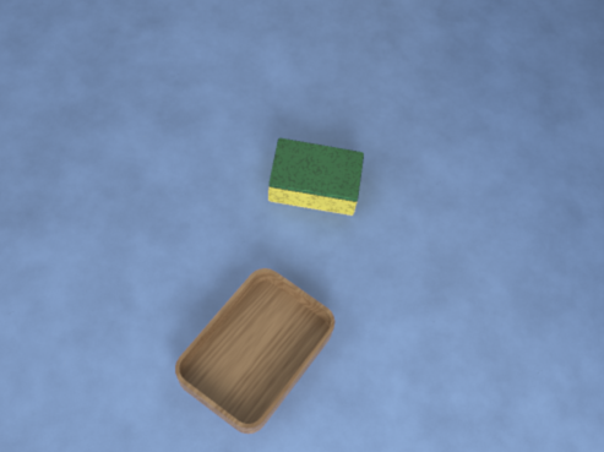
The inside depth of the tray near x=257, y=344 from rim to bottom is 2.1 centimeters.
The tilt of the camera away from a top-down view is 29°.
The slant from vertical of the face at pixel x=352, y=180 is 90°.
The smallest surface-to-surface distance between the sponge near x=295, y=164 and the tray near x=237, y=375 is 8.4 centimeters.
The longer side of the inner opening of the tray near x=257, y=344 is 12.4 centimeters.
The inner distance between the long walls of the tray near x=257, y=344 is 8.4 centimeters.
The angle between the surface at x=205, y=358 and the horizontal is 0°.
